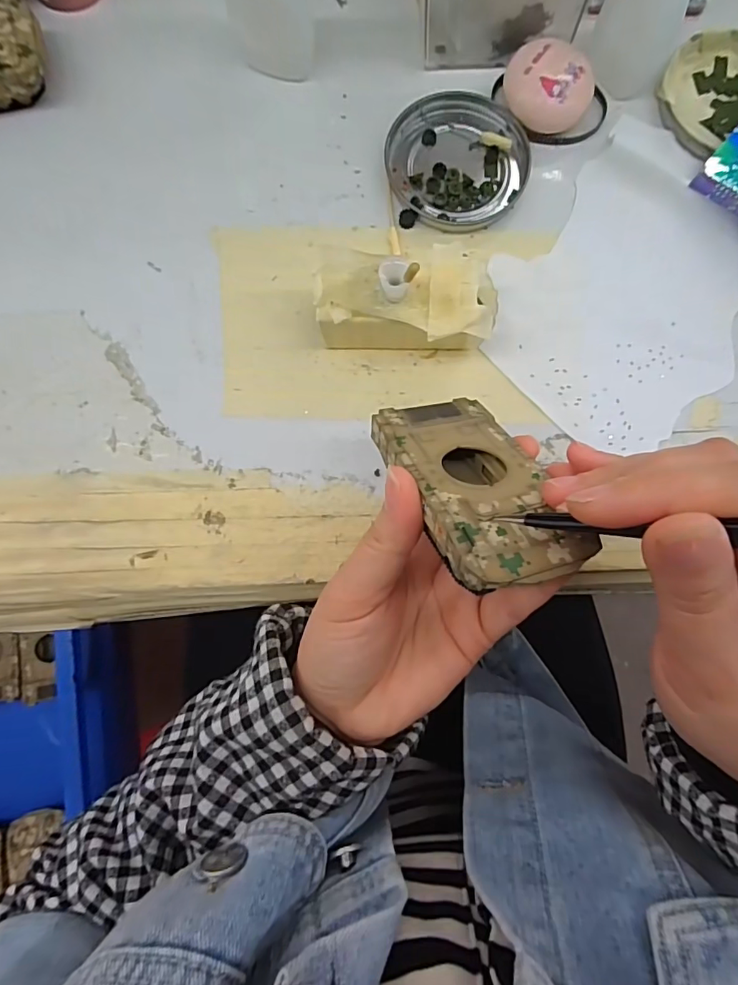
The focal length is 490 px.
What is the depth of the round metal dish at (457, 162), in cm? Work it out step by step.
Edges: (384, 162), (531, 162)
True size: about 8.3 cm
Size in the image = 531 - 384 = 147 px
Distance = focal length * true size / size in the image = 490 * 8.3 / 147 = 27.7 cm
